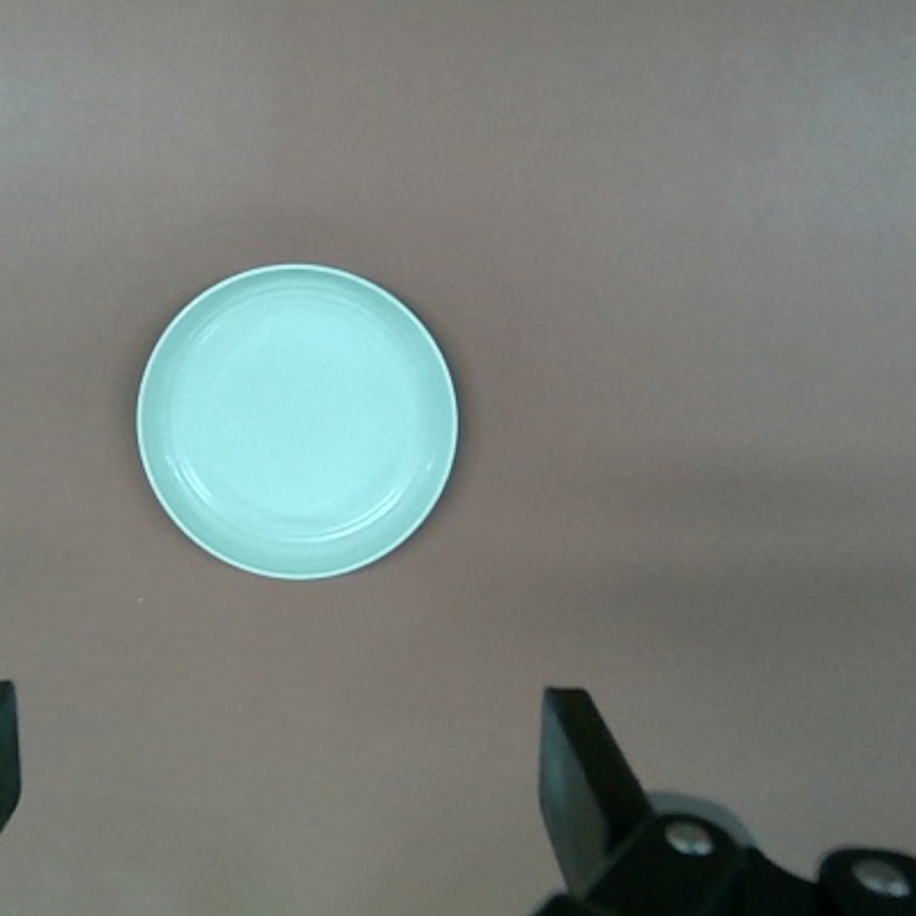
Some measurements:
What forward advance puts the fingertips level with the round pale mint-green shallow plate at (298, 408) (inches)? Answer in JSON.
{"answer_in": 16.2}
Gripper aimed at the round pale mint-green shallow plate, within 1.6 in? Answer in JSON.
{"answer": true}
